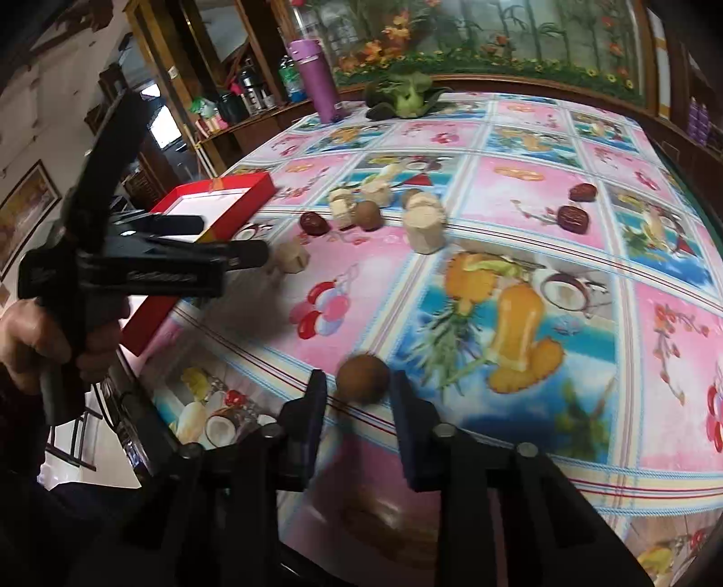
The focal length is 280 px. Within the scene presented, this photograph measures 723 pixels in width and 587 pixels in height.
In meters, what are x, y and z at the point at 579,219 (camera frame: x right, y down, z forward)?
(0.163, -0.063, 0.149)

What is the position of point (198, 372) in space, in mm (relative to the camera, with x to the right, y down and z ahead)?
(-112, 47, 167)

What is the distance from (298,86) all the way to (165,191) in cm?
266.3

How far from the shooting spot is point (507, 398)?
4.30 inches

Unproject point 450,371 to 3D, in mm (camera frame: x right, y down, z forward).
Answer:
(44, 32, 127)

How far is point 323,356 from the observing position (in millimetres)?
152

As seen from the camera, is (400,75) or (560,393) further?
(400,75)

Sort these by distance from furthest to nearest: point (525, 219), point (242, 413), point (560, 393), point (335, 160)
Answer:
point (335, 160), point (525, 219), point (242, 413), point (560, 393)

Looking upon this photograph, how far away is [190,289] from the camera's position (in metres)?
0.114

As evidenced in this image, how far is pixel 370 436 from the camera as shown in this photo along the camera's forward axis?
115 mm

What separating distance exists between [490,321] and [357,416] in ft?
0.279

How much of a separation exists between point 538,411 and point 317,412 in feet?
0.318

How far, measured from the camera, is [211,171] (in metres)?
1.821

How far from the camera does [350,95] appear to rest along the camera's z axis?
1.138 m

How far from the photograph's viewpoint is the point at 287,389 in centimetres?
14.4

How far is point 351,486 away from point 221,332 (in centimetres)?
14.1

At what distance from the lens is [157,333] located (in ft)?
0.692

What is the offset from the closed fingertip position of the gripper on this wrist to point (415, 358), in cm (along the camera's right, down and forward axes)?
(2.8, -1.0, 0.7)

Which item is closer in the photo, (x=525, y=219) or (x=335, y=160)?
(x=525, y=219)

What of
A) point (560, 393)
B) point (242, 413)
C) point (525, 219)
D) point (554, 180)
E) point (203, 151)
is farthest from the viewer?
point (203, 151)

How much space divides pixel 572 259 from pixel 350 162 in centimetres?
27.7

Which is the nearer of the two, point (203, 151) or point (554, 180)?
point (554, 180)

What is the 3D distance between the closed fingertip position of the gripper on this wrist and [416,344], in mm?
36

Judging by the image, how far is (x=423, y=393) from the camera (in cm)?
12.3

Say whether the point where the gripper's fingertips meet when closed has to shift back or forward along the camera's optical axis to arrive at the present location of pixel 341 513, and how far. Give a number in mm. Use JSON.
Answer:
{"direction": "back", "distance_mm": 35}

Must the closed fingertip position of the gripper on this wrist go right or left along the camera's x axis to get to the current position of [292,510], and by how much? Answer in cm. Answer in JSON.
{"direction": "left", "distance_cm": 3.1}

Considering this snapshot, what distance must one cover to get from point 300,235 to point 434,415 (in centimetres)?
19.5
